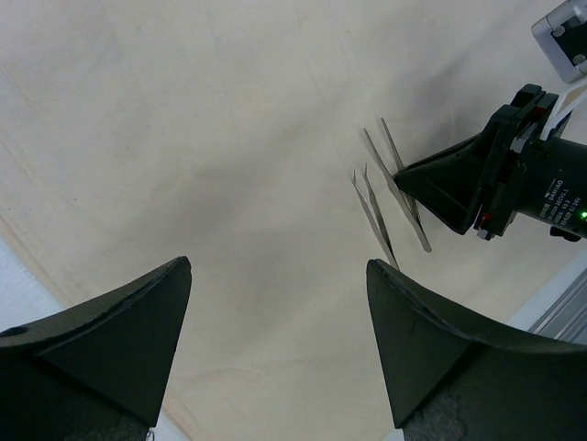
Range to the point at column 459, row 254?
37.5 centimetres from the camera.
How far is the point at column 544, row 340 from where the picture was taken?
Looks like 7.0 centimetres.
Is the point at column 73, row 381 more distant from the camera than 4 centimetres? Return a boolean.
True
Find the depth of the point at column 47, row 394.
The point at column 47, row 394 sits about 6.3 centimetres away.
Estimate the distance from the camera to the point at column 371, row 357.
Estimated at 35.1 centimetres.
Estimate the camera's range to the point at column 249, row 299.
The point at column 249, row 299 sits about 31.2 centimetres away.
